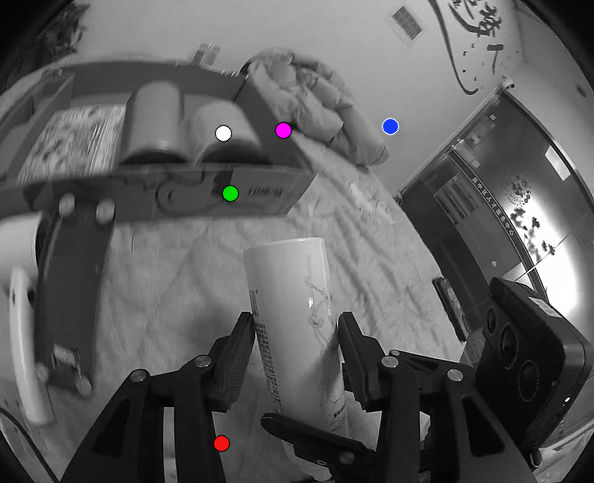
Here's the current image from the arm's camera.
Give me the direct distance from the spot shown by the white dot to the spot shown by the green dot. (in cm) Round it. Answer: It comes to 7cm.
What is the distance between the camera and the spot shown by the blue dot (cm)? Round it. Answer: Somewhere near 155cm.
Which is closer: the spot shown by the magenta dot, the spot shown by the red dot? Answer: The spot shown by the red dot, it seems.
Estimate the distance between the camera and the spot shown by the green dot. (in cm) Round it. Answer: 25cm, roughly.
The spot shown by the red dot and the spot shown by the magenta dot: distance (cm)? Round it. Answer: Straight line: 43cm.
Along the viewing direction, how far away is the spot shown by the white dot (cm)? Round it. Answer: It's about 22cm away.
